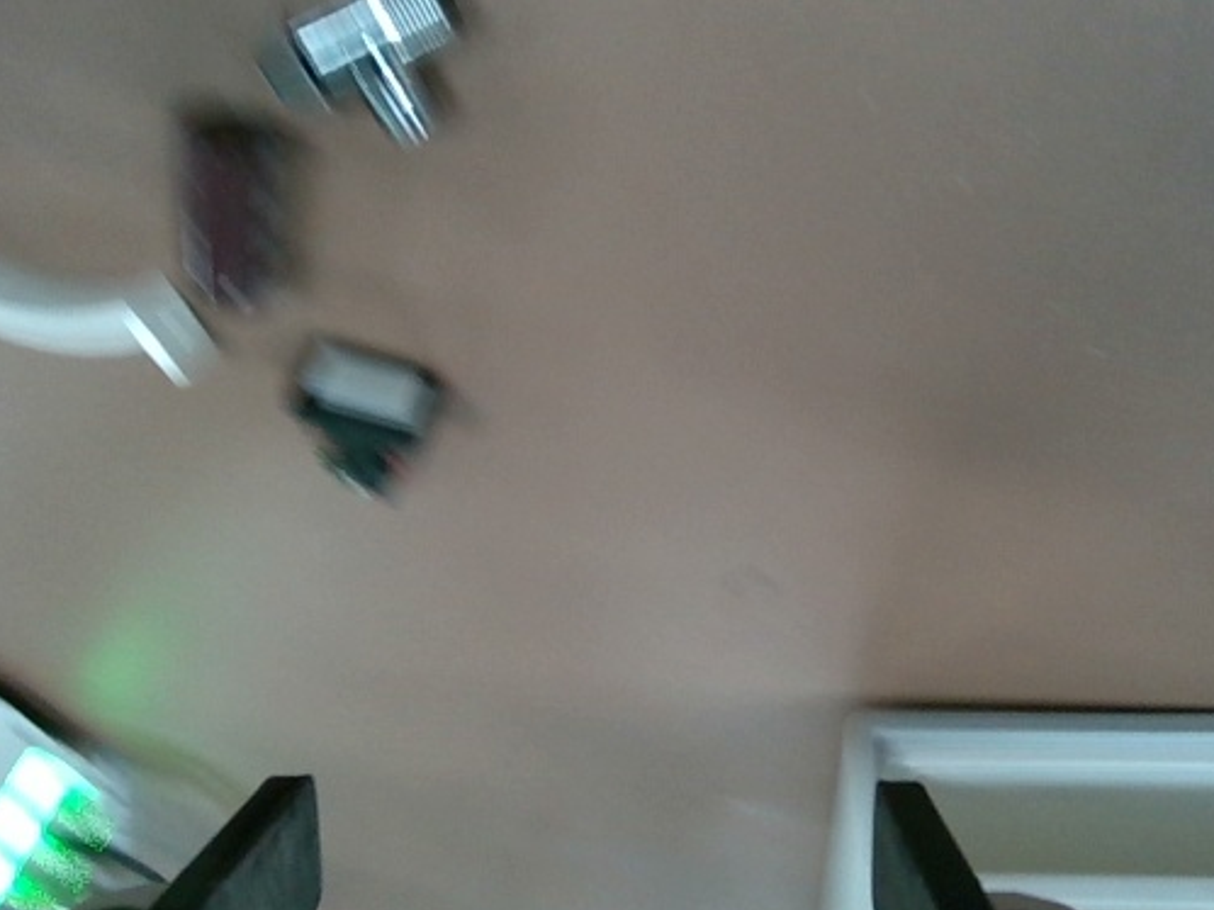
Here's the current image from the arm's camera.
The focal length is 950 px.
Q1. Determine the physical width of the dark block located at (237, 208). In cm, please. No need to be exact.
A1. Something like 4 cm.

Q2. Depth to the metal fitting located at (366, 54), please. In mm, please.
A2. I'd estimate 268 mm.

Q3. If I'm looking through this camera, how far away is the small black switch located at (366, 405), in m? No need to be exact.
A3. Roughly 0.35 m.

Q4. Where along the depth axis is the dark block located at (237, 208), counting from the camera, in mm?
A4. Depth: 298 mm.

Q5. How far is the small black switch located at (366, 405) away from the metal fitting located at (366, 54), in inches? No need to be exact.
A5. About 5 in, straight-line.

